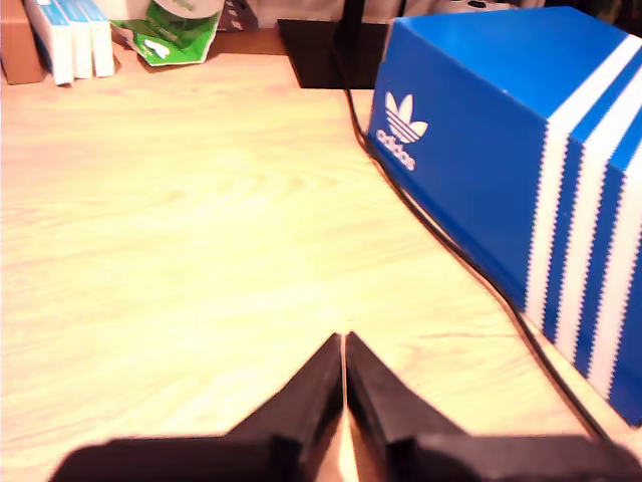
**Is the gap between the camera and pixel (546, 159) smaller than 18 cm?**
no

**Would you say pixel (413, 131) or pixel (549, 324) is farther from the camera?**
pixel (413, 131)

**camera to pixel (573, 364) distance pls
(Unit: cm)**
about 26.4 cm

